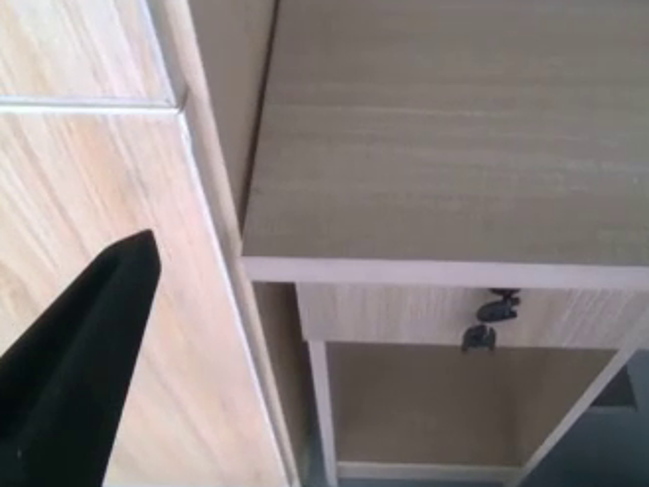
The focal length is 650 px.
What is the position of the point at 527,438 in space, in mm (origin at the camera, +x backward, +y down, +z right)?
(-866, 266, 276)

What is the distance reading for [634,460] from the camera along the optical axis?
1029 mm

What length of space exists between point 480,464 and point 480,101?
0.617 meters

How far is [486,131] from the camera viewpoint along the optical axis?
46.5 centimetres

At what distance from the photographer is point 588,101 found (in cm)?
48.2

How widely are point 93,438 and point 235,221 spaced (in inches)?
12.54

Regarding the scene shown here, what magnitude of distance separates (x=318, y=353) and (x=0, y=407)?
0.509 m

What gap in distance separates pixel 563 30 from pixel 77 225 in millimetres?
400

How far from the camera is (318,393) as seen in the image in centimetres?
67.6

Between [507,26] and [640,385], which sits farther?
[640,385]

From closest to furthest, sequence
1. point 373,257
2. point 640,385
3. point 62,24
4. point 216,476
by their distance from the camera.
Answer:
point 62,24 → point 373,257 → point 216,476 → point 640,385

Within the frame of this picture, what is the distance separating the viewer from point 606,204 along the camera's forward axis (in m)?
0.425

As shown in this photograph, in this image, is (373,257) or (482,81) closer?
(373,257)

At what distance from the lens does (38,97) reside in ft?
1.049

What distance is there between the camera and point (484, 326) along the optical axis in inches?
17.80

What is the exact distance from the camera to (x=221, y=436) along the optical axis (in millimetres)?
734

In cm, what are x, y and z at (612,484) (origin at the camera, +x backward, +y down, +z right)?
(-100.7, 38.4, 46.0)

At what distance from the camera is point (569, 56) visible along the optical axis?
512 millimetres

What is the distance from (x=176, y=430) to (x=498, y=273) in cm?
46.7

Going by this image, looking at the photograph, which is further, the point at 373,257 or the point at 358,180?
the point at 358,180

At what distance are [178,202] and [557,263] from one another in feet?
0.755

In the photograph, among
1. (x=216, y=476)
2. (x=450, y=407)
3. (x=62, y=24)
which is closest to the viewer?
(x=62, y=24)

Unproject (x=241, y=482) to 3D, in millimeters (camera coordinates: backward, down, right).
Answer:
(-899, 334, -114)
